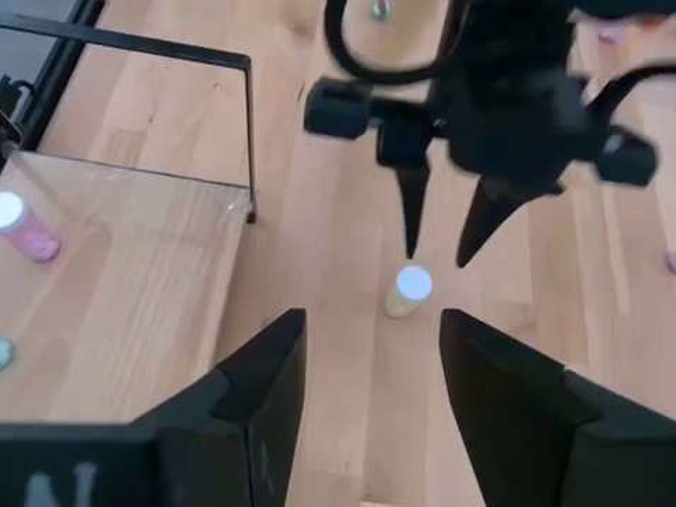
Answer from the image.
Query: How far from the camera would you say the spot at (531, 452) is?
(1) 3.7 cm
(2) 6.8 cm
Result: 2
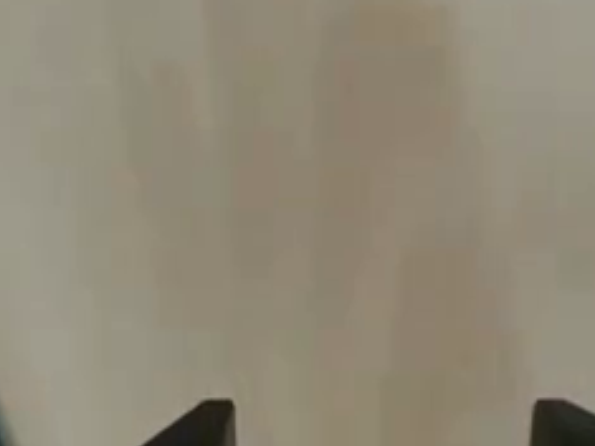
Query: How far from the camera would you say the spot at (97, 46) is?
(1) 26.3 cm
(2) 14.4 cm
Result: 2
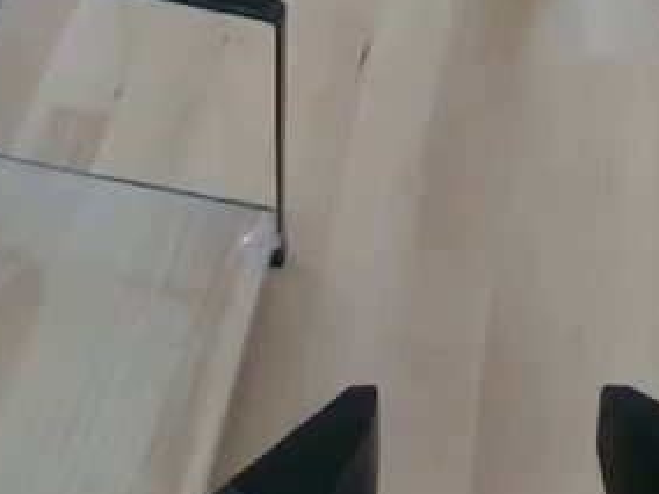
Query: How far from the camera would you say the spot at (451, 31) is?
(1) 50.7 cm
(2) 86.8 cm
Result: 1
